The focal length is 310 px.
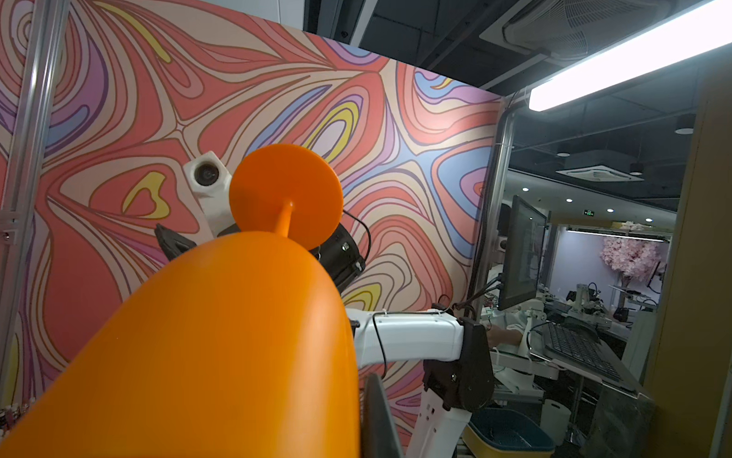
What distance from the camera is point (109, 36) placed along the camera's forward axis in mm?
592

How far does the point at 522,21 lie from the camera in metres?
2.270

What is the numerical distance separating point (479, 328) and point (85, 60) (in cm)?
87.0

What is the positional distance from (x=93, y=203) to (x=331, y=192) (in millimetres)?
725

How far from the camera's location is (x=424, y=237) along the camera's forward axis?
78.9 cm

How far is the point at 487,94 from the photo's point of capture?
2.660 feet

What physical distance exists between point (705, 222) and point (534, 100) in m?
2.156

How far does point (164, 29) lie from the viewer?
612mm

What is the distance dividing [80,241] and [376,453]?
0.806 m

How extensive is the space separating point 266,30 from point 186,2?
0.170 m

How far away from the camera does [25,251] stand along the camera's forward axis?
58.2 cm

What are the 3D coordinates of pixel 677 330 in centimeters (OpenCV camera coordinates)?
(194.8, 59.4, 204.9)

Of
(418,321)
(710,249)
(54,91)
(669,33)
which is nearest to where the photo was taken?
(418,321)

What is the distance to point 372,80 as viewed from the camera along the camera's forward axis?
2.361 ft

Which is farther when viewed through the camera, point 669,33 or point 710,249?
point 710,249

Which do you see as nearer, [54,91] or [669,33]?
[669,33]

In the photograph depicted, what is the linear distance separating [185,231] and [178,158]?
0.148 m

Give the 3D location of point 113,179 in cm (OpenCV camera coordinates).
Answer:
(-52.9, -9.7, 61.3)

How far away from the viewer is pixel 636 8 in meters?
1.949

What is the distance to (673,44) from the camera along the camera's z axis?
458 millimetres

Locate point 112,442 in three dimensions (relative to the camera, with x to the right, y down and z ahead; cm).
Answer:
(-4.0, 3.1, 4.6)

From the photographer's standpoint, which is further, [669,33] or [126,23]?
[126,23]

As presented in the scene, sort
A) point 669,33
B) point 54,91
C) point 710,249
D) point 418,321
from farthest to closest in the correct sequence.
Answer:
point 710,249, point 54,91, point 669,33, point 418,321
